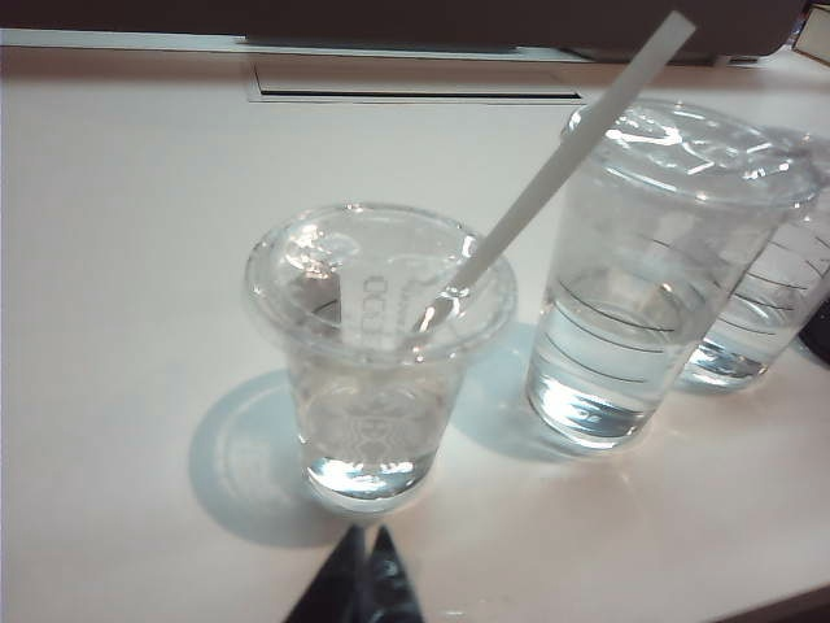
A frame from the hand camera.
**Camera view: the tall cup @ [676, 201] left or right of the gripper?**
right

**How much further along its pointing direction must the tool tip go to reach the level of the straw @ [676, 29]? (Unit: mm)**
around 105 millimetres

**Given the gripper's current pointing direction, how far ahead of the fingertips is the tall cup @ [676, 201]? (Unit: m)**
around 0.129 metres

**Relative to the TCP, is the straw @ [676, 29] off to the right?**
yes

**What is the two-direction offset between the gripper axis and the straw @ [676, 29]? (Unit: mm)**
73 millimetres to the right; 69 millimetres up

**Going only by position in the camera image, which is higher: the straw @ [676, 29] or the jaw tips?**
the straw @ [676, 29]

